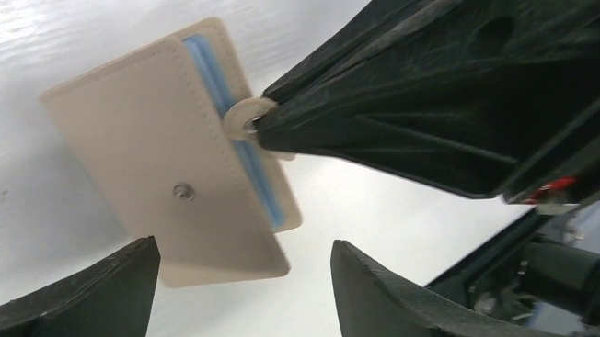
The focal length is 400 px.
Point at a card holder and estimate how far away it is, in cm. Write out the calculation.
Location: (191, 184)
Opposite edges: (128, 54), (231, 280)
Apparent size = sqrt((231 - 128)^2 + (280 - 54)^2) = 248 px
True size ≈ 9.9 cm
Depth = focal length * true size / apparent size = 400 * 9.9 / 248 = 16.0 cm
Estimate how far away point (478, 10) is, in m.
0.084
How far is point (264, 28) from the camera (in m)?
0.209
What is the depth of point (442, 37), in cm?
9.1
